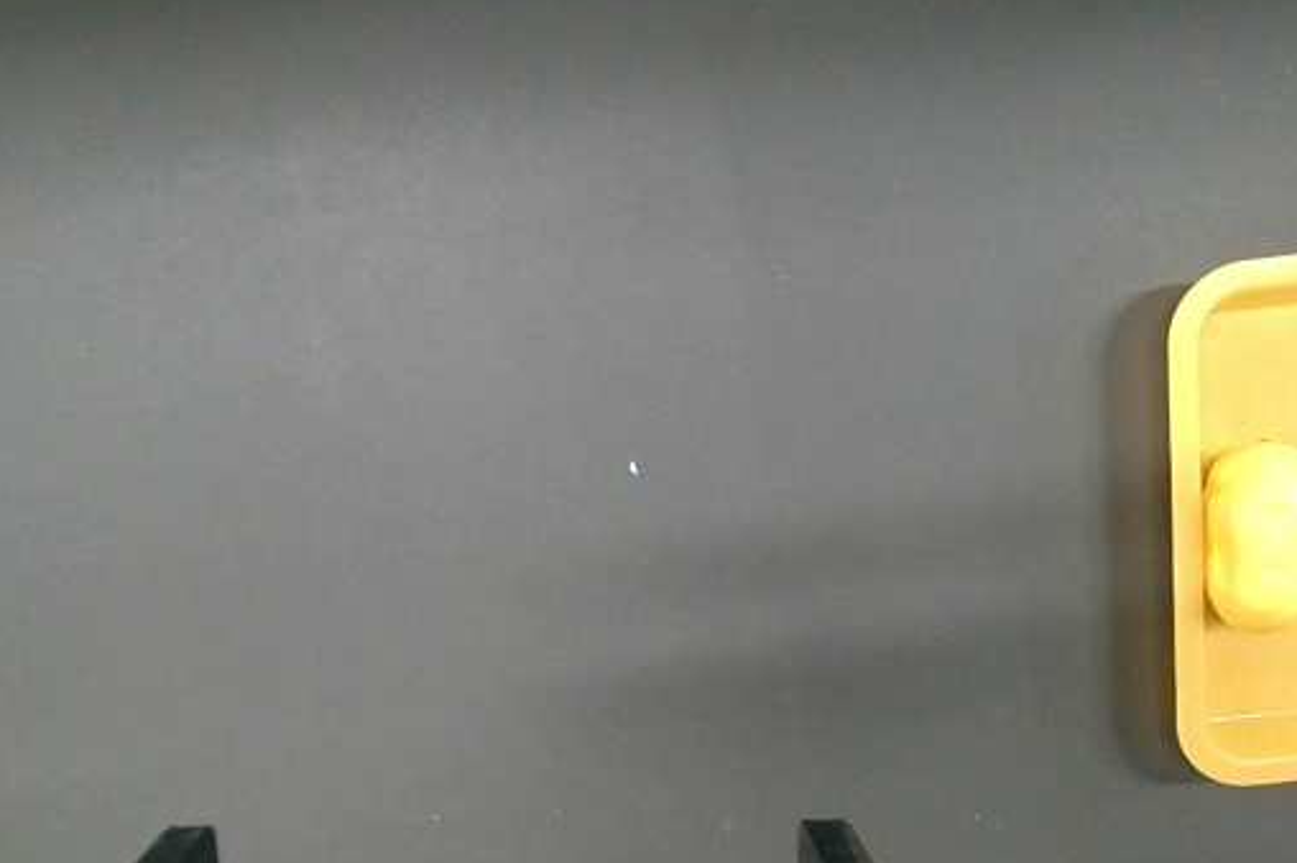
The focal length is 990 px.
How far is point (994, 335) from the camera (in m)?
0.498
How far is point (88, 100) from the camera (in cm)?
48.7
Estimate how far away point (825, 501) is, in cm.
51.3
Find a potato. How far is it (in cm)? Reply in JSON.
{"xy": [1275, 537], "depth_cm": 45.7}
